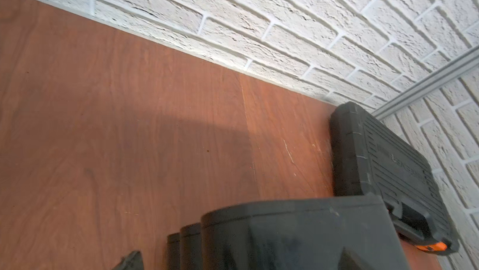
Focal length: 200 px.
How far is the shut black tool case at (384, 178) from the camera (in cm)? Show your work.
Physical size: about 39.8 cm
Opposite edges: (330, 137), (459, 235)
Apparent size = sqrt((459 - 330)^2 + (235 - 137)^2) = 162 px
Distance from the camera = focal length * physical size / apparent size = 200 * 39.8 / 162 = 49.1 cm
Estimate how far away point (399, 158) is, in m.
0.53
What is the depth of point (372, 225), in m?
0.16
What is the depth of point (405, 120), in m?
0.70
